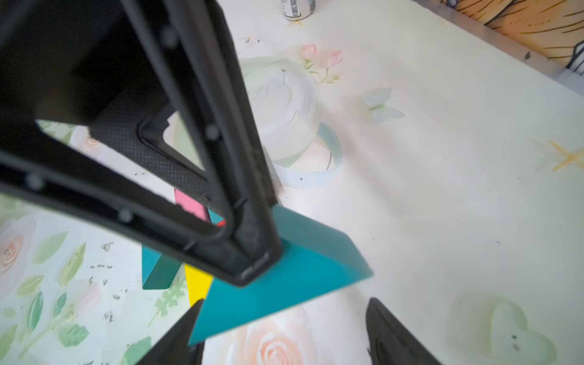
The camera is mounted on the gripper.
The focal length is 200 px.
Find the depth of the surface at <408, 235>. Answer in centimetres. ~16.5 cm
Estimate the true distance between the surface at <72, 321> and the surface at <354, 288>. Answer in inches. ~11.1 in
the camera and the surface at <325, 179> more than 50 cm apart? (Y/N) N
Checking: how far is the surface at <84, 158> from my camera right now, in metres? ~0.046 m
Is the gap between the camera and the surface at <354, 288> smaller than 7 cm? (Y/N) N
